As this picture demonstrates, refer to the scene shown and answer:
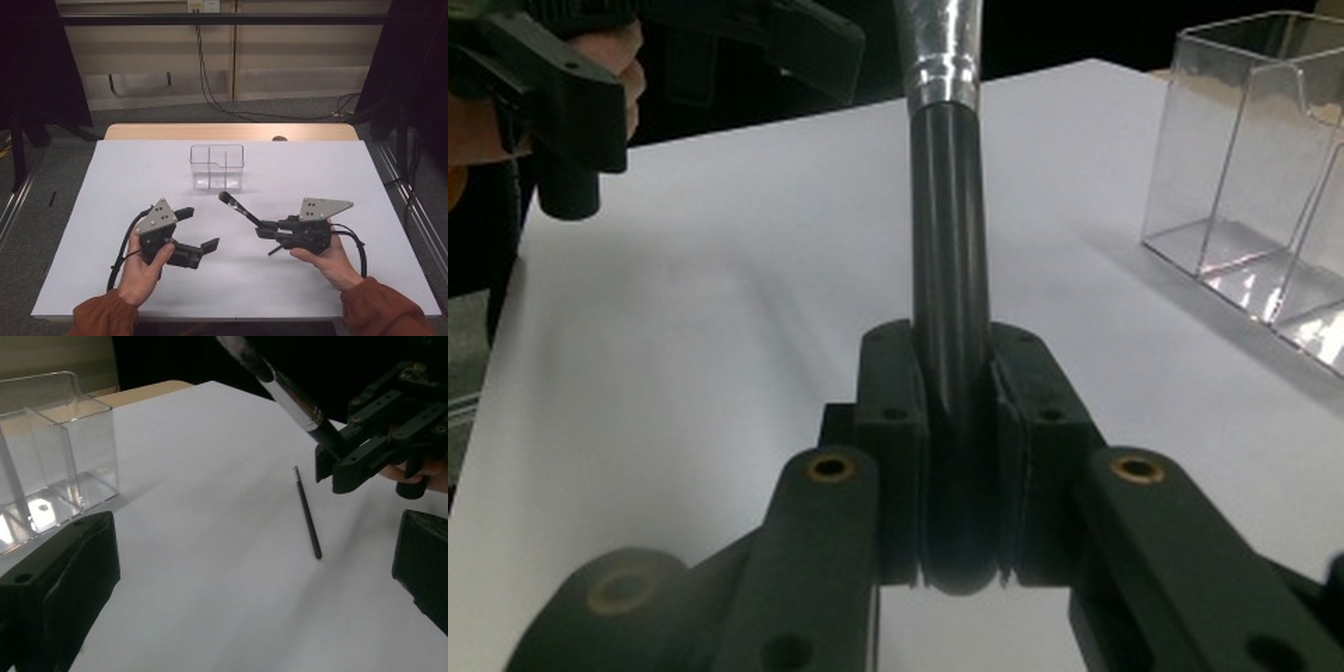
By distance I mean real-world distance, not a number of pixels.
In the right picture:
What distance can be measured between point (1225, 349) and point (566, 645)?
0.26 m

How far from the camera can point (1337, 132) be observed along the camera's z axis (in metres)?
0.20

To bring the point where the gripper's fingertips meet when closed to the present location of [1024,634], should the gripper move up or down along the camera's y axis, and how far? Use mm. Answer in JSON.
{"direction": "down", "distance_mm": 74}

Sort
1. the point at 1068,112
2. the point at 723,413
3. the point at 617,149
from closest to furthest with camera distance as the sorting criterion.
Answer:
the point at 617,149 < the point at 723,413 < the point at 1068,112

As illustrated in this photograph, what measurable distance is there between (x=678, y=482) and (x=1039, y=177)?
0.28m

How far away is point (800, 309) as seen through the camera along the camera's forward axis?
290 mm

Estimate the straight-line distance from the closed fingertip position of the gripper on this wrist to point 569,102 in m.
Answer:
0.10

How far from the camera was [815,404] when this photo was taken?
0.783 feet

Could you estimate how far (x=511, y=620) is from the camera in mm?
177

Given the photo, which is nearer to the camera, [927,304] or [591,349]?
[927,304]

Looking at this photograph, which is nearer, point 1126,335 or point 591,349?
point 1126,335

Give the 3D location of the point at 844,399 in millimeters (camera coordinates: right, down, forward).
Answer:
(-20, 25, 240)

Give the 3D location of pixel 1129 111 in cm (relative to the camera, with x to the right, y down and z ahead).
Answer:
(17.7, -17.1, 45.9)

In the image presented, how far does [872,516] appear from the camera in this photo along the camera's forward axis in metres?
0.06

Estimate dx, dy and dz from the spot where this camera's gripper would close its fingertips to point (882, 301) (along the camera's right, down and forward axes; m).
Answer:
(-0.014, -0.023, 0.178)

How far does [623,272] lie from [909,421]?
301mm

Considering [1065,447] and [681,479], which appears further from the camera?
[681,479]

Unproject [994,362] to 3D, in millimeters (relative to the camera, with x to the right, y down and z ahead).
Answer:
(14, 4, 88)

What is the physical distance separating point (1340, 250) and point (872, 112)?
0.37 metres

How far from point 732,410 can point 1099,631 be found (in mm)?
196

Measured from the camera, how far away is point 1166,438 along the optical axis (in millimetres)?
212

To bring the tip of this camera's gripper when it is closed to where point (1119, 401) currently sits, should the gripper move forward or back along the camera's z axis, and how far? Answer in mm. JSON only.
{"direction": "forward", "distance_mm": 116}

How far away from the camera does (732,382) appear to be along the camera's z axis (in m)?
0.25

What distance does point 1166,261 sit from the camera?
0.977ft

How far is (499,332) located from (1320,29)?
392 mm

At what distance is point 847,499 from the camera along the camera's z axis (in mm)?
64

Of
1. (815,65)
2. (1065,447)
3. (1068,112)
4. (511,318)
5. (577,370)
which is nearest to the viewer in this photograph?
(1065,447)
